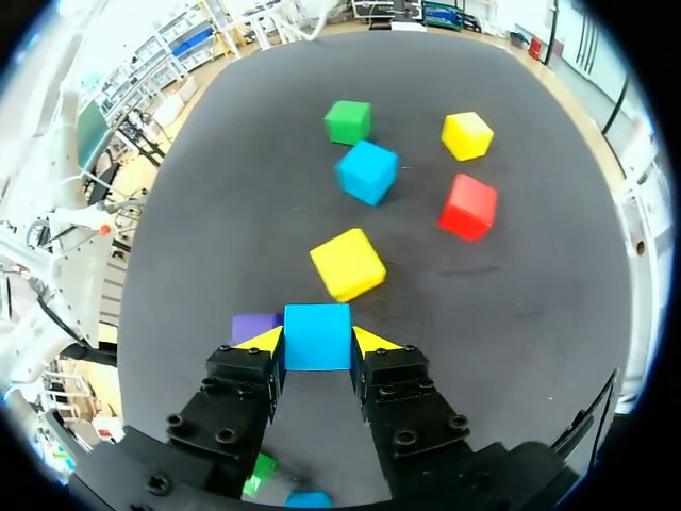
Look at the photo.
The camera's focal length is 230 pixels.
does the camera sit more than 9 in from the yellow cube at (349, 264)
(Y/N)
N
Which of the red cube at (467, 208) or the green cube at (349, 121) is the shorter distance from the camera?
The red cube
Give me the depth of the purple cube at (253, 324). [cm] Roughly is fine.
12 cm
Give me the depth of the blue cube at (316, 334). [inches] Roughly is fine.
4 in
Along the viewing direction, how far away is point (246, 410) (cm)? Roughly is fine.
5 cm
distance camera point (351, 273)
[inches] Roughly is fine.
5 in
